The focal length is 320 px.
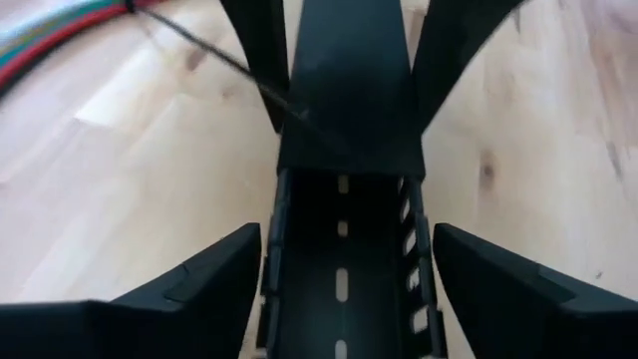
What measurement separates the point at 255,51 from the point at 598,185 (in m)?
0.18

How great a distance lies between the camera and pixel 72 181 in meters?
0.15

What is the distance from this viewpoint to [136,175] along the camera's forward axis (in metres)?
0.16

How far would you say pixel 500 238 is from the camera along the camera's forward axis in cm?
14.7

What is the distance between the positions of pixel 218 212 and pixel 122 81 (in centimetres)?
11.4

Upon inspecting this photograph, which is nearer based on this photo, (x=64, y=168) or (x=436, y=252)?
(x=436, y=252)

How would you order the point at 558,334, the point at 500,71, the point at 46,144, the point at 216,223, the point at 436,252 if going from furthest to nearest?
the point at 500,71 → the point at 46,144 → the point at 216,223 → the point at 436,252 → the point at 558,334

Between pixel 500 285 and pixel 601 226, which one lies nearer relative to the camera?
pixel 500 285

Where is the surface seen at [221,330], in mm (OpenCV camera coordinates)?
(-23, 34, 74)

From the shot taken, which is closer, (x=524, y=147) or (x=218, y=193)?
(x=218, y=193)

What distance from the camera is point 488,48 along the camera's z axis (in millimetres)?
225

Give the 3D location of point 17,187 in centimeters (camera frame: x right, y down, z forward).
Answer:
(-14.4, 0.2, 15.2)

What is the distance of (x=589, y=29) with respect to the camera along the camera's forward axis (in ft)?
0.79

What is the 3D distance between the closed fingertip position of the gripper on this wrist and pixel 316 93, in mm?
55

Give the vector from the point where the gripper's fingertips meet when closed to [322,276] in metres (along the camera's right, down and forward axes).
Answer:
(-0.010, 0.014, 0.004)

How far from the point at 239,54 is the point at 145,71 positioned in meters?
0.06

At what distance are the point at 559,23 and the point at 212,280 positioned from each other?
0.31m

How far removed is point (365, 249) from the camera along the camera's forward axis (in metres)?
0.12

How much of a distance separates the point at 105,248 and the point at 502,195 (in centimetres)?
18.6

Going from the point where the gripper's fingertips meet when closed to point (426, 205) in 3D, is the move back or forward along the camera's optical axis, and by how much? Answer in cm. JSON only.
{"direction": "forward", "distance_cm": 4.6}

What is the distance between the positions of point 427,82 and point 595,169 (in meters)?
0.12

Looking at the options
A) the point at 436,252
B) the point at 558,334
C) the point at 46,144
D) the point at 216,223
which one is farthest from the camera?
the point at 46,144

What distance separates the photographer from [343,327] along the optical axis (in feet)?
0.35

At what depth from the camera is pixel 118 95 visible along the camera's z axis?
18.7 cm

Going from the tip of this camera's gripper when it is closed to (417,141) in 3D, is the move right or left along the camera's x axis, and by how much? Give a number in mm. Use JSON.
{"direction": "right", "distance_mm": 23}

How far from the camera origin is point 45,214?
145mm

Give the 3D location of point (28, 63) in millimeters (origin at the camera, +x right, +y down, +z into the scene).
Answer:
(-181, -74, 197)
